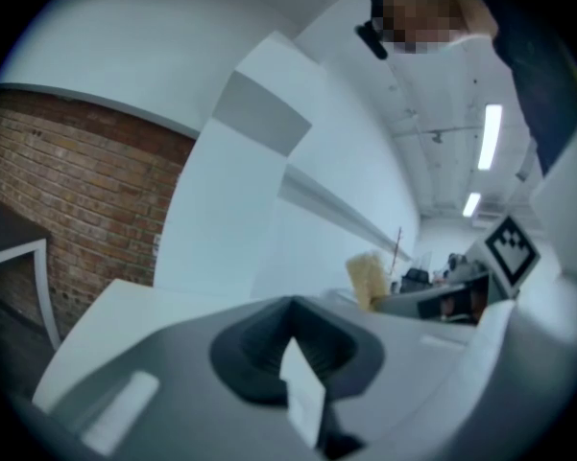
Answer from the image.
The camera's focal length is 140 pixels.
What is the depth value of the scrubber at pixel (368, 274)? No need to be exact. 15 cm.
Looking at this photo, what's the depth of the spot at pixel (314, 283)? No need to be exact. 114 cm.
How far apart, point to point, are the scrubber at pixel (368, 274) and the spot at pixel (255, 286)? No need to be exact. 81 cm.
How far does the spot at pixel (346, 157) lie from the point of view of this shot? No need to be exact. 101 cm.
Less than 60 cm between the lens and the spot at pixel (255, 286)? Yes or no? No.
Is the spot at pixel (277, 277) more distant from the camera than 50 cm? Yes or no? Yes.
